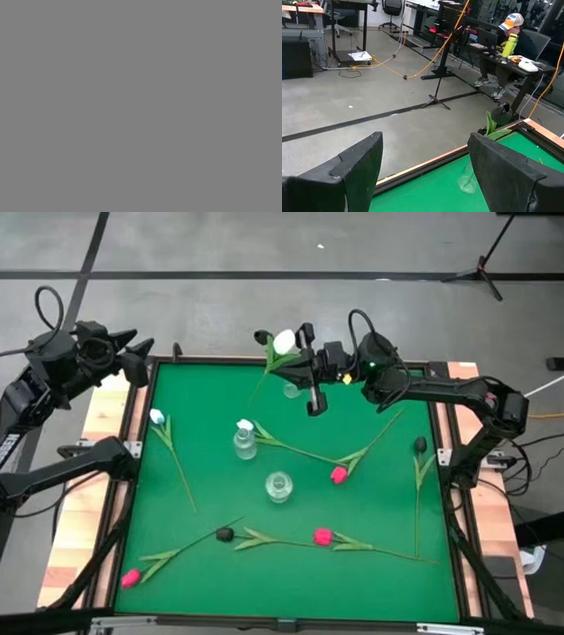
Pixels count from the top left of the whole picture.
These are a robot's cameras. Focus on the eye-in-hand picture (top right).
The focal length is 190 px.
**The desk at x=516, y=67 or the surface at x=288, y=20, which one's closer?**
It looks like the desk at x=516, y=67 is nearer.

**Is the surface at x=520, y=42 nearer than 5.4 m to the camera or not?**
Yes.

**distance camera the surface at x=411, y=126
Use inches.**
Looks like 82.6 in.

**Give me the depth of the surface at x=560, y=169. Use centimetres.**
It's 70.2 cm away.

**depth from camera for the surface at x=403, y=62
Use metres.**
That's 3.591 m.

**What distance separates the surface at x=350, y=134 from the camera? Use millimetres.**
I'd estimate 1810 mm.

